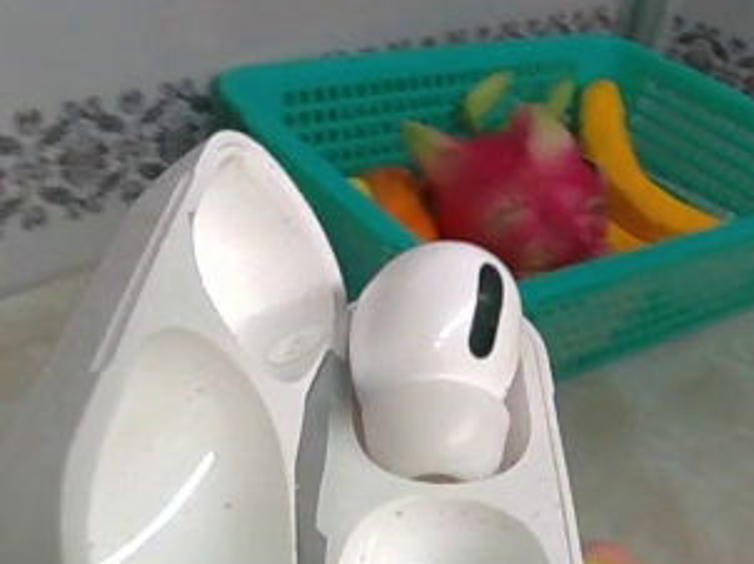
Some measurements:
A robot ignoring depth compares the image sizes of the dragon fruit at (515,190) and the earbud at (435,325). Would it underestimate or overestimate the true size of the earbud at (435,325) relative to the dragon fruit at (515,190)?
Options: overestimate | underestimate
overestimate
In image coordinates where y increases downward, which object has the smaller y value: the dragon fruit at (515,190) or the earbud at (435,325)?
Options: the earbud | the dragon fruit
the dragon fruit
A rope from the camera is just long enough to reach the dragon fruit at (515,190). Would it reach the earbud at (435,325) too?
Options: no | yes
yes
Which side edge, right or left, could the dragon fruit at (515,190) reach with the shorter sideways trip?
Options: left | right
right
